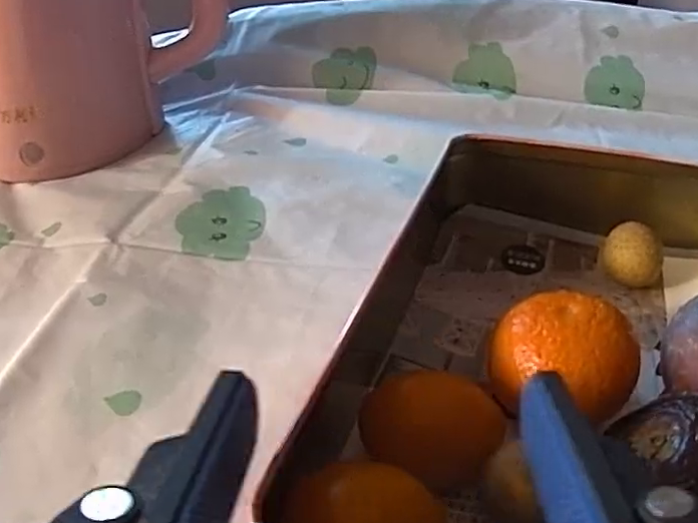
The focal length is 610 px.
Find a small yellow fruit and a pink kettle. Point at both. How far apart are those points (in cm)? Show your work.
Small yellow fruit: at (630, 255), depth ~ 22.4 cm
Pink kettle: at (61, 61), depth ~ 31.7 cm
Difference across the image ~ 30.6 cm
Depth difference = 31.7 - 22.4 = 9.3 cm
Distance = sqrt(difference across the image**2 + depth difference**2) = sqrt(30.6**2 + 9.3**2) = 32.0 cm
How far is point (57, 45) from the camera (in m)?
0.312
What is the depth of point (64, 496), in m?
0.153
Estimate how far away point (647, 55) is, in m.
0.399
